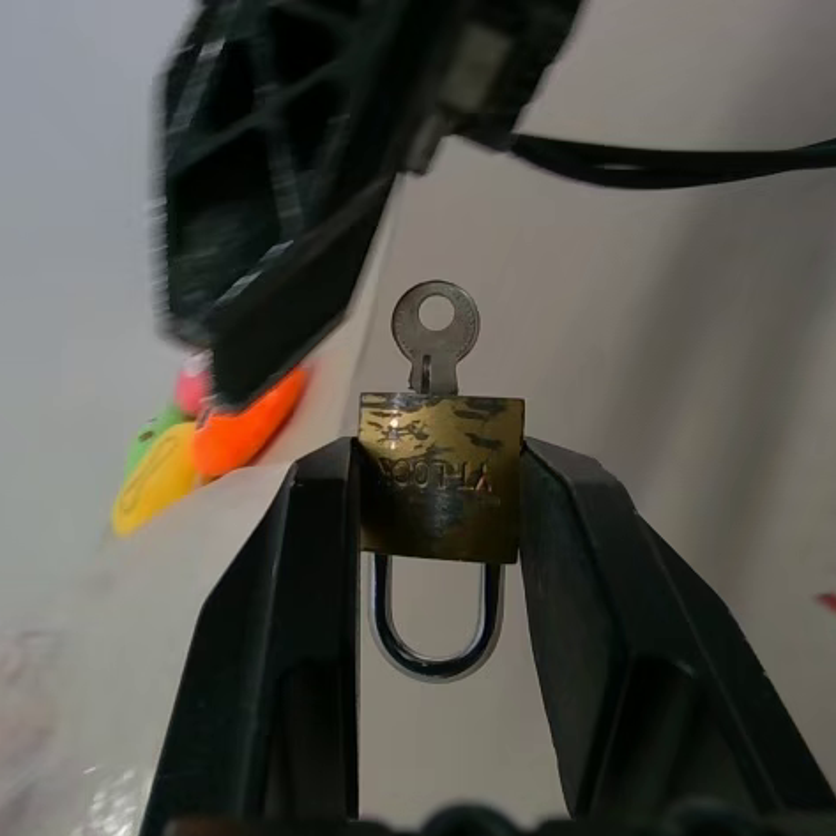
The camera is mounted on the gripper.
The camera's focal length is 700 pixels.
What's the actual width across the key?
About 1.2 centimeters.
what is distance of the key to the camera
About 9.9 centimeters.
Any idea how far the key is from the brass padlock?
About 2.1 centimeters.
